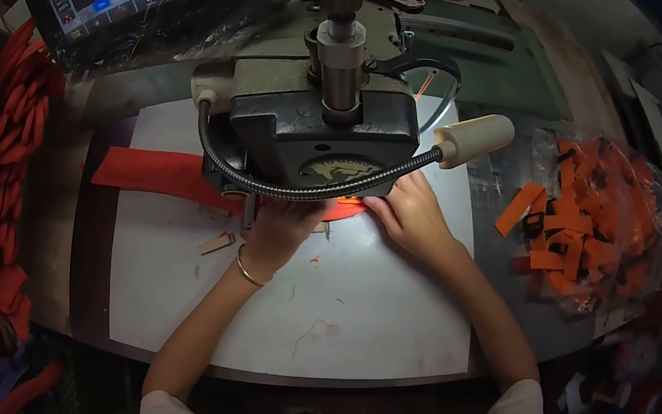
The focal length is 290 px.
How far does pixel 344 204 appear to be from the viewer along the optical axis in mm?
359

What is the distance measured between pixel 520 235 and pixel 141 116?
2.158 feet

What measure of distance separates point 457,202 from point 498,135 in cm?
22.2

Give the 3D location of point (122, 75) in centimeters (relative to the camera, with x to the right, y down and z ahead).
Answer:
(-42.0, -28.5, 44.1)

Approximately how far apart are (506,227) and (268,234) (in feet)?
1.07

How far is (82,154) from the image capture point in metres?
0.41

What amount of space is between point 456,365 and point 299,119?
0.36 metres

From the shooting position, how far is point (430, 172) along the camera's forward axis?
386 mm

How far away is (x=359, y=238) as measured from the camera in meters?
0.37

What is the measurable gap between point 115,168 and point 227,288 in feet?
0.91

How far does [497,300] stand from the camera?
29.8 cm

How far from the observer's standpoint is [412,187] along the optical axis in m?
0.32

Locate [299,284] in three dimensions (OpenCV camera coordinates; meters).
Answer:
(-0.039, 0.097, 0.353)

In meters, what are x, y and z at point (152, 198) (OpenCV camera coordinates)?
(-0.269, -0.017, 0.382)

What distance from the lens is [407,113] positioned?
0.497ft

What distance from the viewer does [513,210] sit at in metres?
0.36

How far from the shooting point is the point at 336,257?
0.36 meters
